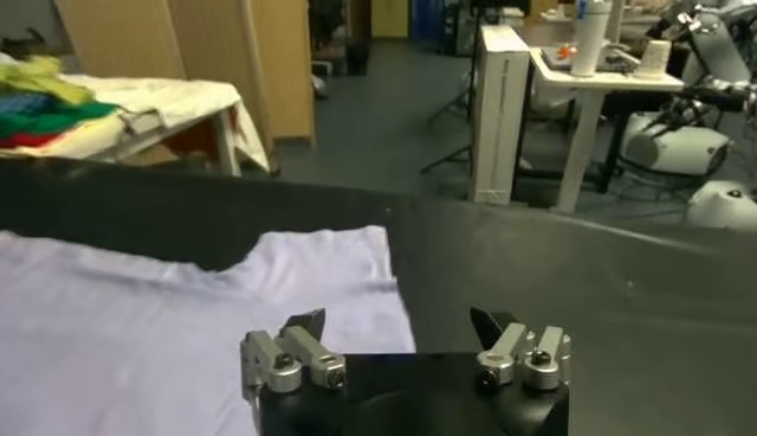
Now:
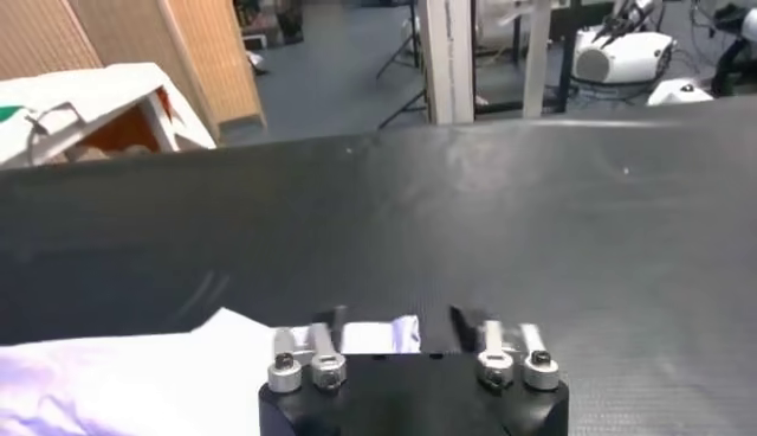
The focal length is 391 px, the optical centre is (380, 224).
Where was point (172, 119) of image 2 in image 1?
[235, 134]
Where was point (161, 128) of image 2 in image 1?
[224, 140]
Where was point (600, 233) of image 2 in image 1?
[592, 338]
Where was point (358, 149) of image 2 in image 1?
[396, 211]
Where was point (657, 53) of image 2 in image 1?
[710, 151]
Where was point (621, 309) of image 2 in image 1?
[594, 412]
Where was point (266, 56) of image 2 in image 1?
[328, 82]
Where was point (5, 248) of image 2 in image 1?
[89, 236]
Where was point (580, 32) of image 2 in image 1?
[634, 116]
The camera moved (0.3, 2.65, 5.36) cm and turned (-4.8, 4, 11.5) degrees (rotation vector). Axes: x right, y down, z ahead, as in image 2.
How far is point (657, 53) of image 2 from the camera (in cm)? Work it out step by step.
In image 1: (710, 151)
Lens distortion: small
Without the rotation = (710, 151) rotated by (4.8, -4, -11.5) degrees = (650, 61)
Shift in y = 61 − 53 = 8 px, too small to triangulate
Depth ≈ 219.1 cm
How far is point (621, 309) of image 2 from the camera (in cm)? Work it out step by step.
In image 1: (594, 412)
Lens distortion: small
Without the rotation = (594, 412) rotated by (4.8, -4, -11.5) degrees = (581, 327)
Shift in x = 581 − 621 = -40 px
Pixels from centre = 581 − 380 = 201 px
Depth = (focal length × move right − pixels from centre × move ahead) ÷ shift = (391 × 0.3 − 201 × 5.36) ÷ (-40) = (117.3 − 1077.36) ÷ (-40) = -960.06 ÷ (-40) = 24.0 cm
